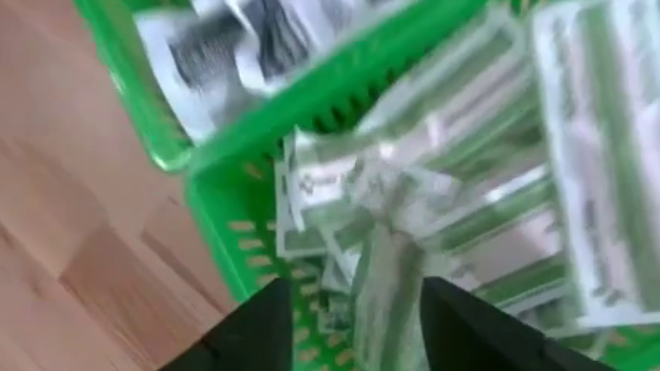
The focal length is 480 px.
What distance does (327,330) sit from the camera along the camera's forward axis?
16.1 cm

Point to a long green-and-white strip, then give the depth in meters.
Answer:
(629,147), 0.126 meters

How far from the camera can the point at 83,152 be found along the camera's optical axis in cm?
23.5

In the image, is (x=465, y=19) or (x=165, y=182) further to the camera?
(x=165, y=182)

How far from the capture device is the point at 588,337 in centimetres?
12.4

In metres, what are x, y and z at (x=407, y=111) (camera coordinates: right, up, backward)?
(0.024, 0.023, -0.150)

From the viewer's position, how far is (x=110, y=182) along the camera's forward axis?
0.228 meters

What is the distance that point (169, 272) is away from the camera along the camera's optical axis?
21.3 centimetres

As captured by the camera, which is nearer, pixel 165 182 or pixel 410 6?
pixel 410 6

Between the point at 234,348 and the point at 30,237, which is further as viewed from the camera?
the point at 30,237

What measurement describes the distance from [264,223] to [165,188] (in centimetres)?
7.7

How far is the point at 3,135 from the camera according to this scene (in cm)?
24.9

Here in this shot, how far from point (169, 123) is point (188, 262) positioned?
2.72 inches

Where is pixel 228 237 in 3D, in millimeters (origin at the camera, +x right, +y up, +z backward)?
(-33, -17, -152)

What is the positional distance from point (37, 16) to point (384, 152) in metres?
0.222

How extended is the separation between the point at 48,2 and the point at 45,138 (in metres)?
0.076

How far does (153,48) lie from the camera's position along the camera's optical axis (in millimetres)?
175

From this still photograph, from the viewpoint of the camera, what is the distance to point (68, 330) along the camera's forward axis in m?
0.219
